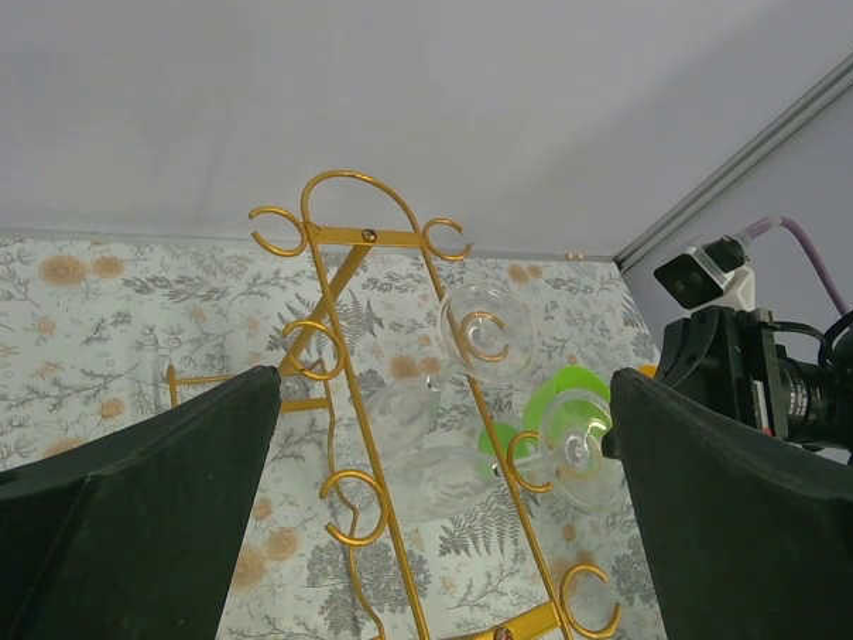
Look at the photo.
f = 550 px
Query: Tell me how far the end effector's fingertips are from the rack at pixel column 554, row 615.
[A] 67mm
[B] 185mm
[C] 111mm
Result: B
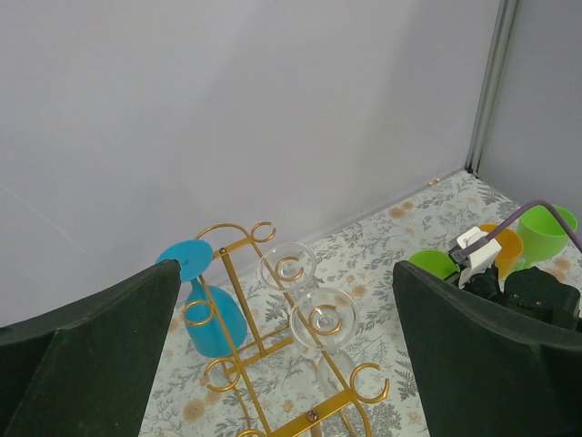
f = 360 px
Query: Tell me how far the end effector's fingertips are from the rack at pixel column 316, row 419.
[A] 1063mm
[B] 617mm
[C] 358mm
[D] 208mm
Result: D
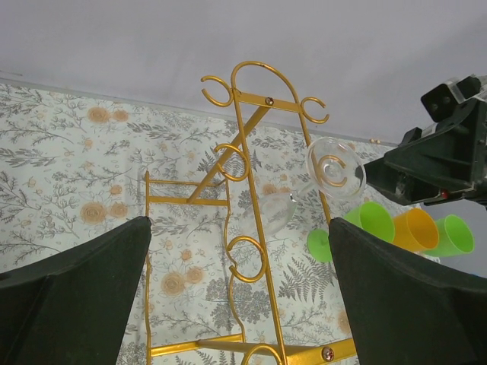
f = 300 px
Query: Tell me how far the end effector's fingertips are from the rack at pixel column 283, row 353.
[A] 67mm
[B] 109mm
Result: B
